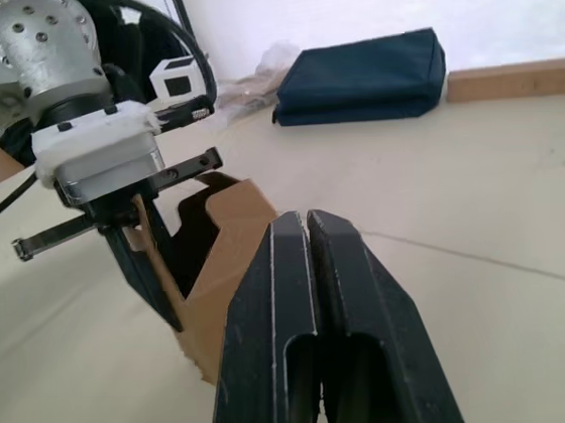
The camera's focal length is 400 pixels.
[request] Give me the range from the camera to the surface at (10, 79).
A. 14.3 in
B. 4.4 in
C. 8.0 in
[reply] C
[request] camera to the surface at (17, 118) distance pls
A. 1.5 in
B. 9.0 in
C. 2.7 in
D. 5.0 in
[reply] B
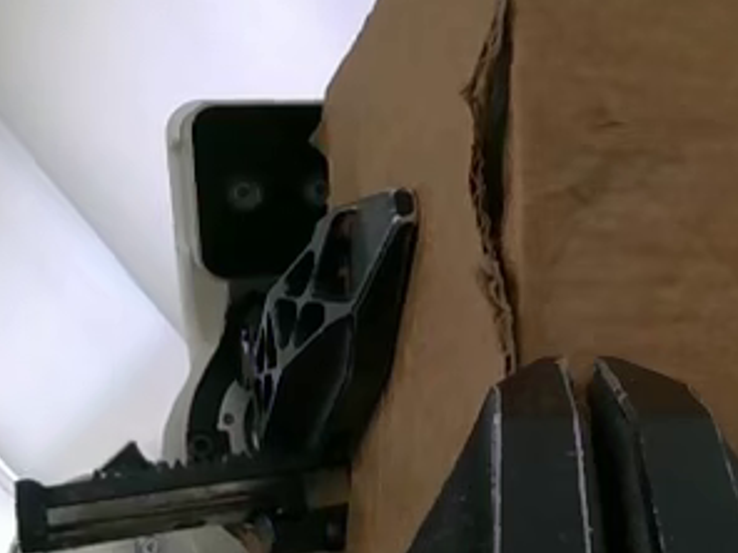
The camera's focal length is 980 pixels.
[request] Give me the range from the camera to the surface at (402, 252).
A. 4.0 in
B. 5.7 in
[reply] B
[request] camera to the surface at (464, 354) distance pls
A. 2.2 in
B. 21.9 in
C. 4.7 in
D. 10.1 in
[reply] C
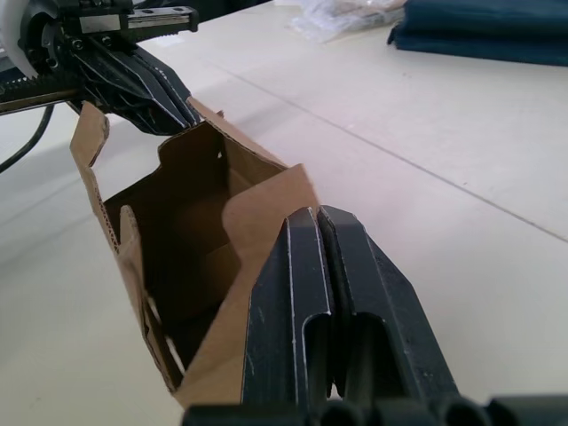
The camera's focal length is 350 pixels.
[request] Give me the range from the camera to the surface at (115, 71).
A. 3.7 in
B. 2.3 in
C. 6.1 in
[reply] C
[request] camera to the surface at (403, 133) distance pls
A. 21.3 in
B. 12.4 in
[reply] B
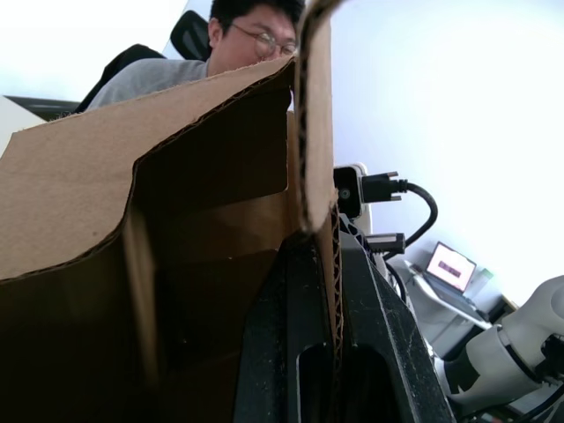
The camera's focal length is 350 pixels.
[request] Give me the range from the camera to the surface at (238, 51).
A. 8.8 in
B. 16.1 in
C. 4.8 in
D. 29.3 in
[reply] D
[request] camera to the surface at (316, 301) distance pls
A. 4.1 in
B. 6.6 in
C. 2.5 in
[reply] C
